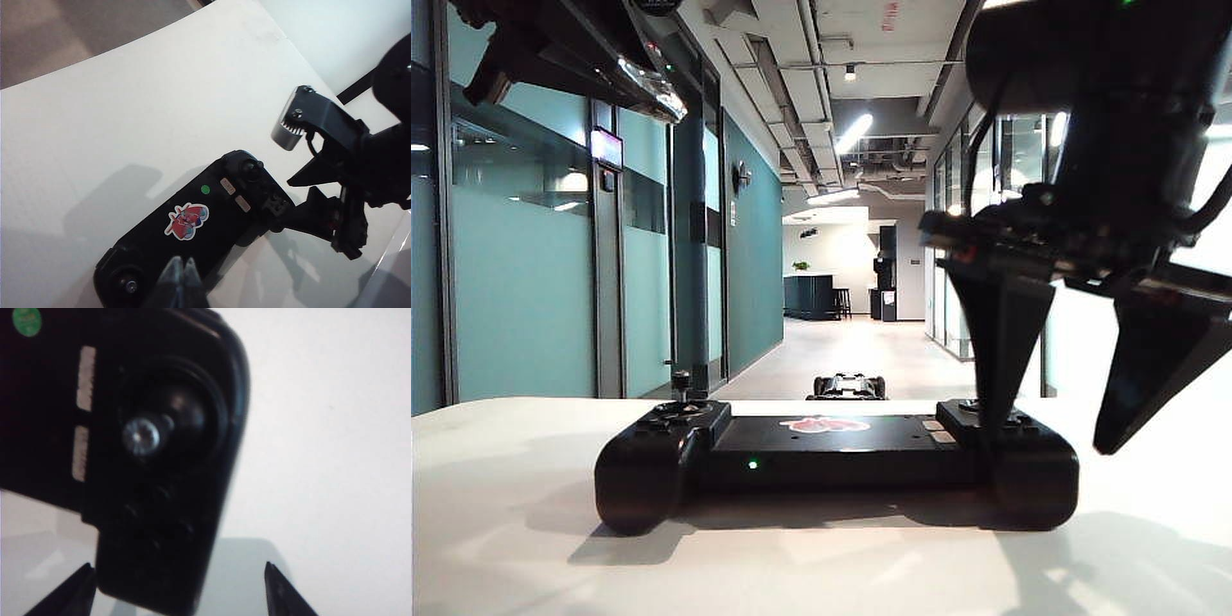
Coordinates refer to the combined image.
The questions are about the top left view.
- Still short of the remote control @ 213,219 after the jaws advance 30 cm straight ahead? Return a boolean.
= false
